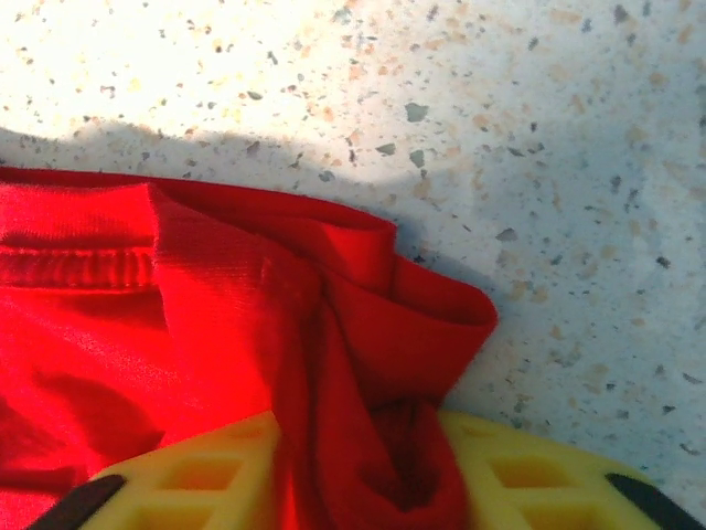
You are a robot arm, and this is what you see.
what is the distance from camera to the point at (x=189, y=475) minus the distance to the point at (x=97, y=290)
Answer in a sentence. Depth difference is -33 mm.
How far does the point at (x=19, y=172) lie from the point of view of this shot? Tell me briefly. Around 121 mm.
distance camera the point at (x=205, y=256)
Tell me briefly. Around 85 mm.
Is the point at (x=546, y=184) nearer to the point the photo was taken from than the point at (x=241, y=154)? Yes.
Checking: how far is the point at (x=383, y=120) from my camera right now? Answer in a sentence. I'd estimate 86 mm.
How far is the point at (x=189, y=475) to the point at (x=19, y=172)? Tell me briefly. Somewhere around 105 mm.
